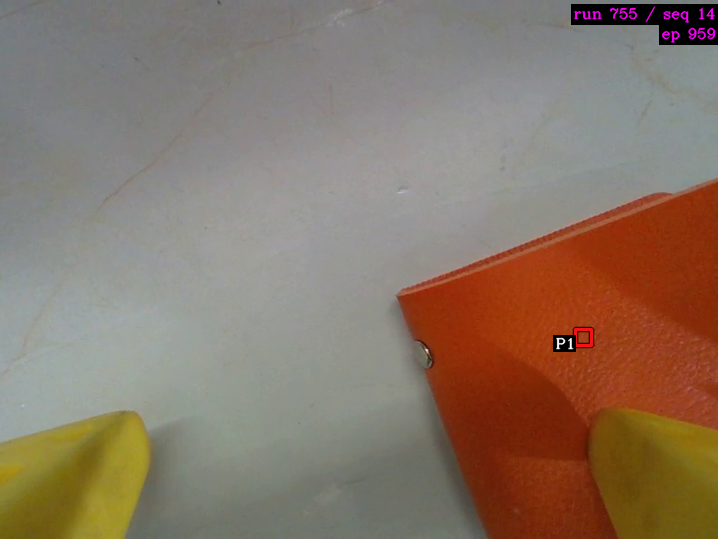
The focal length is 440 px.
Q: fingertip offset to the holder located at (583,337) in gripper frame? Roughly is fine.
Right 45mm, up 20mm, forward 7mm.

